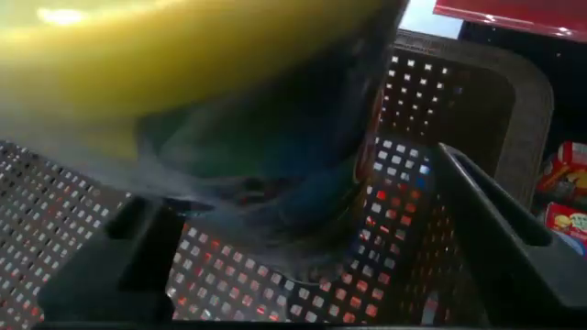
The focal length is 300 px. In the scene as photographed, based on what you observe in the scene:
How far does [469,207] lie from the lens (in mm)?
98
